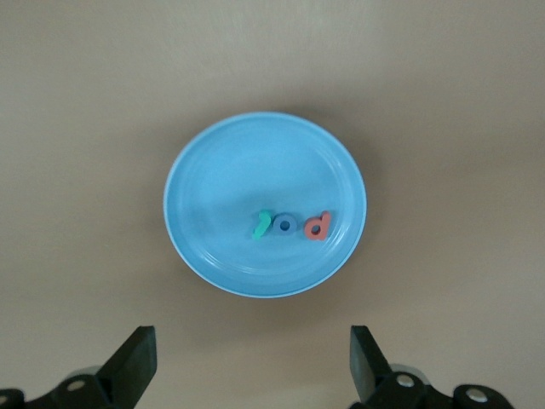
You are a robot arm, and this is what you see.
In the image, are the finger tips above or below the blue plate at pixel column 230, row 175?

below

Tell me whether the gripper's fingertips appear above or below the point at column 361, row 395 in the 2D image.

above

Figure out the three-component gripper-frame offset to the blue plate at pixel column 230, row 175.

left: 3.5 cm, up: 8.0 cm and forward: 17.4 cm

